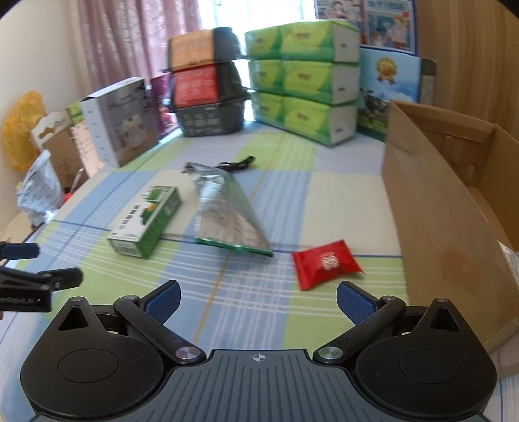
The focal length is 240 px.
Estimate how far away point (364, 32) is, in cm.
35.2
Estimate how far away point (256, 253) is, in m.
0.27
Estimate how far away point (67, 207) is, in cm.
40.1
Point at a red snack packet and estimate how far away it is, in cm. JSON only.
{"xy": [319, 264], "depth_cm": 22.8}
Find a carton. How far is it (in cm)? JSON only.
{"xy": [136, 236], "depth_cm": 26.5}
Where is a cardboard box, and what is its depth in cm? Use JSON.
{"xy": [119, 113], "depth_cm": 43.5}
